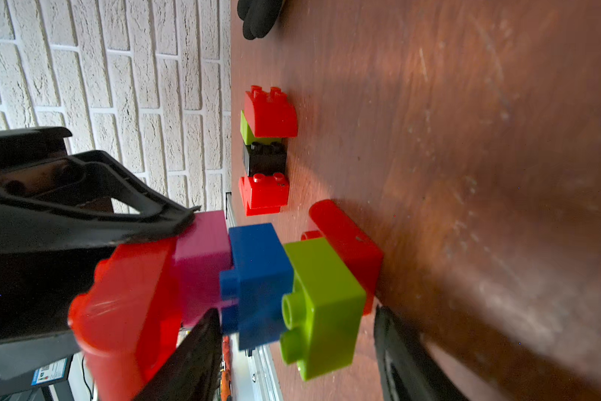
are the fingers sitting to the left of the lego near (x=258, y=280)?
Answer: no
Say the gripper slides left. Does it end up farther from the pink brick near (x=204, y=255)?
Answer: no
